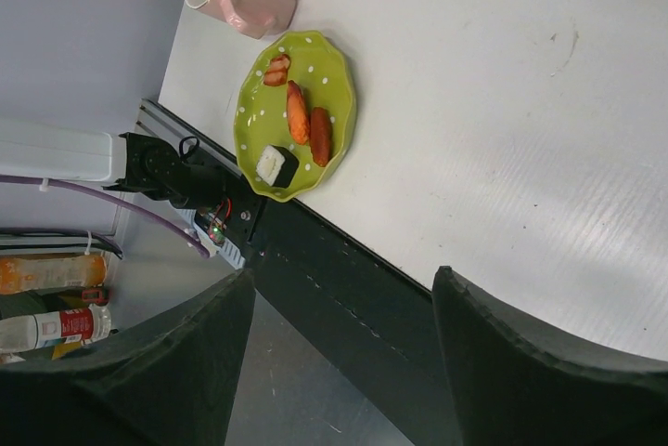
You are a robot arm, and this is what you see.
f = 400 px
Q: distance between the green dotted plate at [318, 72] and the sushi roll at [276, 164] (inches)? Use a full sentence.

Taking depth into account, the green dotted plate at [318, 72] and the sushi roll at [276, 164] are 4.6 inches apart.

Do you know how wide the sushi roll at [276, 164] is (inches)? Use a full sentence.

In reality, the sushi roll at [276, 164] is 1.8 inches wide.

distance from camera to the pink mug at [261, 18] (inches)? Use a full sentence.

Looking through the camera, the pink mug at [261, 18] is about 18.0 inches away.

